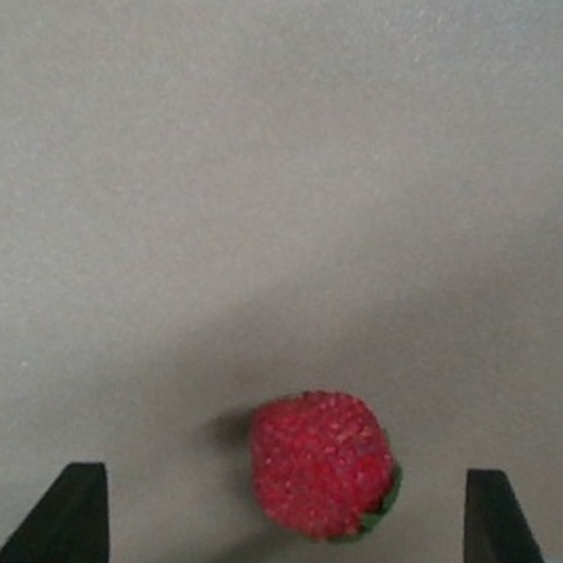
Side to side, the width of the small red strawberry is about 3 cm.
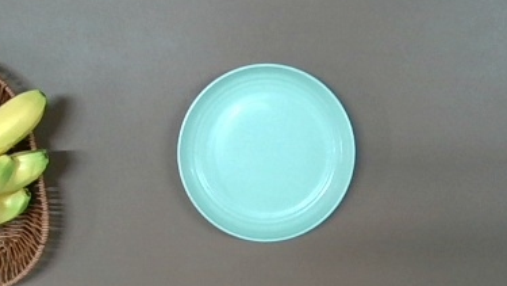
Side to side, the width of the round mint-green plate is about 20 cm.
